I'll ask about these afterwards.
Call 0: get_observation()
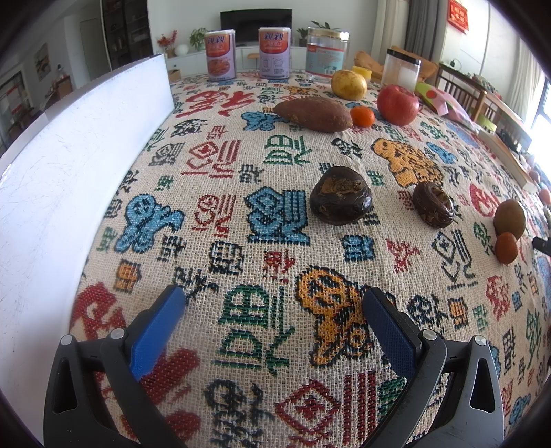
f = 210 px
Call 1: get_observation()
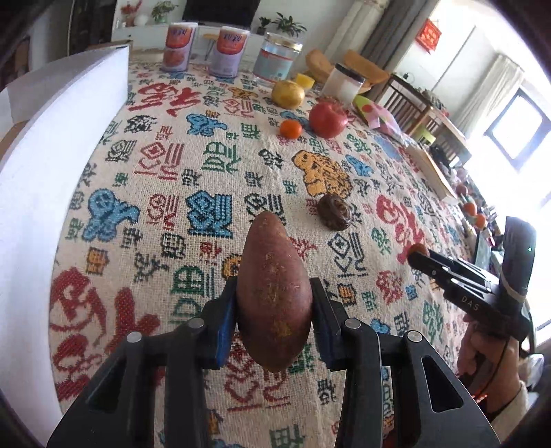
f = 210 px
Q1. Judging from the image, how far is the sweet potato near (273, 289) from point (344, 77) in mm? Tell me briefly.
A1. Just about 523 mm.

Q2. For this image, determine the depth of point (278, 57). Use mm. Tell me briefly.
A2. Its depth is about 345 mm.

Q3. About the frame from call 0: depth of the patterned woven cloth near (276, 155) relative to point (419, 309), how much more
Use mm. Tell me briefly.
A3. It's 86 mm deeper.

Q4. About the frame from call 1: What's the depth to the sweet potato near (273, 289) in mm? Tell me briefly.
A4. Depth: 90 mm.

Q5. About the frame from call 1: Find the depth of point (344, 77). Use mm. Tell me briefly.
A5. It's roughly 395 mm from the lens.

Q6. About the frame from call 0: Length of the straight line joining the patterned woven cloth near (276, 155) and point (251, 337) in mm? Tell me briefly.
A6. Close to 153 mm.

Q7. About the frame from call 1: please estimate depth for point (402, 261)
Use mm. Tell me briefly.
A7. Maybe 249 mm.

